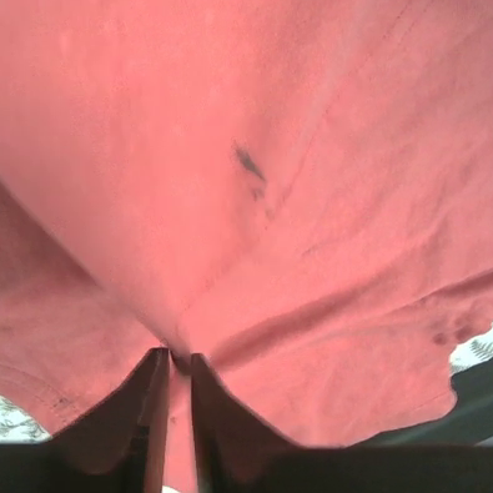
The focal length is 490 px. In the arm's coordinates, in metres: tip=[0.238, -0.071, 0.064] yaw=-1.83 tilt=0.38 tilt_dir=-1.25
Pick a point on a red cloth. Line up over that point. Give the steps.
Red cloth: pixel (302, 190)
Spot straight below the gripper: (134, 270)
Error right in the image ≈ 0.068 m
Error up in the image ≈ 0.022 m
Image right, in the arm's axes = (cos(yaw), sin(yaw)) = (cos(-1.83), sin(-1.83)) = (-0.256, -0.967)
Image up, in the arm's axes = (-sin(yaw), cos(yaw)) = (0.967, -0.256)
Move = error right × image right + error up × image up = 0.068 × (-0.256, -0.967) + 0.022 × (0.967, -0.256) = (0.004, -0.071) m
Target = tip + move = (0.238, -0.071) + (0.004, -0.071) = (0.242, -0.142) m
Length of the move = √(0.004² + (-0.071)²) = 0.071 m
Lined up already (within 0.02 m)? 0.071 ≥ 0.02, so no
